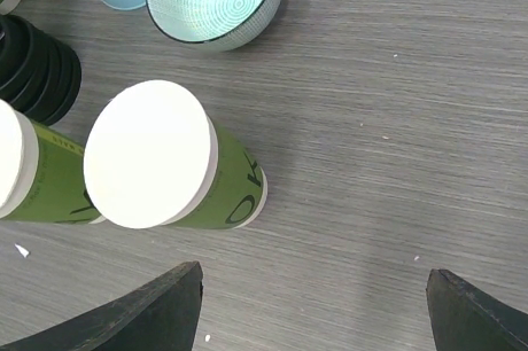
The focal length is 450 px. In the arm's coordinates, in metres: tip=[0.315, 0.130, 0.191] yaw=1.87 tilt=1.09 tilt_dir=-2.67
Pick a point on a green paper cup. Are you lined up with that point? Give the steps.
Green paper cup: at (16, 172)
Where the gripper would land if it went straight down: (395, 296)
Gap right in the image ≈ -0.226 m
Gap up in the image ≈ 0.077 m
Image right, in the arm's axes = (cos(yaw), sin(yaw)) = (cos(1.87), sin(1.87)) = (-0.295, 0.956)
Image up, in the arm's axes = (-sin(yaw), cos(yaw)) = (-0.956, -0.295)
Move = gap right × image right + gap up × image up = -0.226 × (-0.295, 0.956) + 0.077 × (-0.956, -0.295) = (-0.007, -0.239) m
New position = tip + move = (0.315, 0.130) + (-0.007, -0.239) = (0.308, -0.109) m
Distance to move = √((-0.007)² + (-0.239)²) = 0.239 m
Lined up (within 0.02 m)? 0.239 ≥ 0.02, so no
